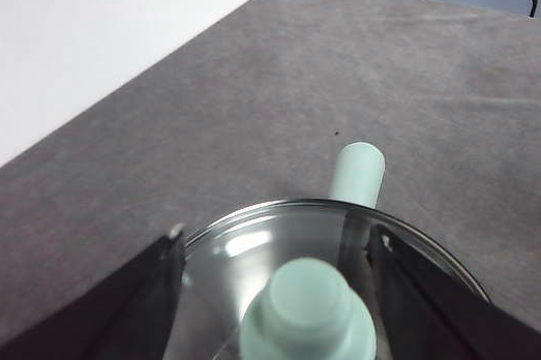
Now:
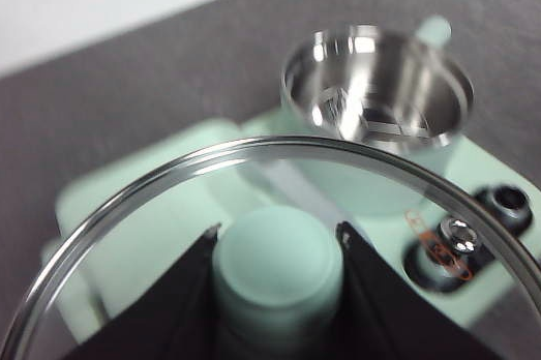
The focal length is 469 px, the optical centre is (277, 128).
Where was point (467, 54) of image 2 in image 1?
[385, 146]
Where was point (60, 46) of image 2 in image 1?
out of view
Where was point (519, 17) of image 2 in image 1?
[423, 77]
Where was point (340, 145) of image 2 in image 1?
moved
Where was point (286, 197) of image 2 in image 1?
out of view
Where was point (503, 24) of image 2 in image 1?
[409, 91]
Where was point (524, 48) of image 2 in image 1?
[447, 118]
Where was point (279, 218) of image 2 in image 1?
moved
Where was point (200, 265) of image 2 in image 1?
on the gripper
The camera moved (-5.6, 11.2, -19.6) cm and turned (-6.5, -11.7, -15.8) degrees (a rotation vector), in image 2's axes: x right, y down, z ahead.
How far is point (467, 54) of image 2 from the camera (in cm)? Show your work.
Same point in image 1: (385, 146)
Lens distortion: small
Corrected for the turn = (385, 146) rotated by (6.5, 11.7, 15.8) degrees = (489, 137)
Shift in y = 137 - 54 = 83 px
Pixels from centre = 137 - 128 = 9 px
Depth = (focal length · move down - pixels from centre · move ahead) / shift = (469 · 11.2 - 9 · (-19.6)) / 83 = (5252.8 - (-176.4)) / 83 = 5429.2 / 83 = 65.4 cm
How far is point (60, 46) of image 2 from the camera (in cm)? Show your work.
Same point in image 1: out of view, so can't triangulate
Depth ≈ 64.1 cm
